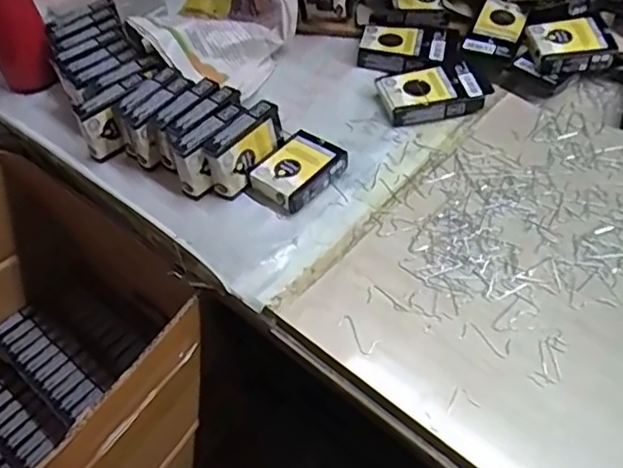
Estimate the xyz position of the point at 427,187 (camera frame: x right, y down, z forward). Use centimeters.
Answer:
(10.2, -4.0, 52.4)

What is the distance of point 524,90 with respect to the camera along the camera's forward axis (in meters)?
0.607

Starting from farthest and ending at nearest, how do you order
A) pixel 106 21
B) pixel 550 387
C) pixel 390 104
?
pixel 106 21 > pixel 390 104 > pixel 550 387

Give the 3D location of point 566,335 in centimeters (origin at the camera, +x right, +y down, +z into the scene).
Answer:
(17.7, 7.1, 41.7)

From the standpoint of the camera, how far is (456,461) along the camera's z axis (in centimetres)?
37.9

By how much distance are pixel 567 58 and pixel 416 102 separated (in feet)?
0.493

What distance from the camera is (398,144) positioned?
22.12 inches

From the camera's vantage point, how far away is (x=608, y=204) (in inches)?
19.34

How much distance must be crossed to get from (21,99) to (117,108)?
0.567ft

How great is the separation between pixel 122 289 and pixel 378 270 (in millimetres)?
392

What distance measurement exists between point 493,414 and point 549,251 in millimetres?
147

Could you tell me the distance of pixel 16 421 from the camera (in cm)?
75.5

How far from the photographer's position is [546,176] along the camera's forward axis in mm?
520

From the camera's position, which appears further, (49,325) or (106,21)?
(49,325)

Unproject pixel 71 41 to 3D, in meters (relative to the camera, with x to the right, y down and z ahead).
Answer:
(-0.248, -0.198, 0.620)

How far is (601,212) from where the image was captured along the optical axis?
48.8 centimetres

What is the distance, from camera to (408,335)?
429mm

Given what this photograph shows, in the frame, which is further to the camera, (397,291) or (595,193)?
(595,193)

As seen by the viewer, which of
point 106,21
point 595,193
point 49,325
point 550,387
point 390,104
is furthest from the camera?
point 49,325

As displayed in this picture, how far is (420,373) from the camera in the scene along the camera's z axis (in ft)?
1.334

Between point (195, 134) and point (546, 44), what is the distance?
34.5 centimetres

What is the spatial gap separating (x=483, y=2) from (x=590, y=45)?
0.136 m

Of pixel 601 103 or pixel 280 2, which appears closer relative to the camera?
pixel 601 103
